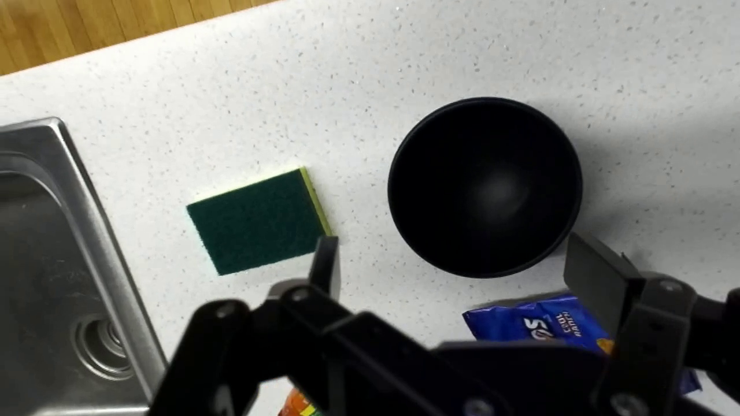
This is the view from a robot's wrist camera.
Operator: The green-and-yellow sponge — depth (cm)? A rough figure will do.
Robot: 36
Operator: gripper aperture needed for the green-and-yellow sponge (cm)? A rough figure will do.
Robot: 7
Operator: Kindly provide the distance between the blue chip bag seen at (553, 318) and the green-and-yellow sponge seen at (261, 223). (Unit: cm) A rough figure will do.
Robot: 25
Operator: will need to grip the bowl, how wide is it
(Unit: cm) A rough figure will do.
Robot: 12
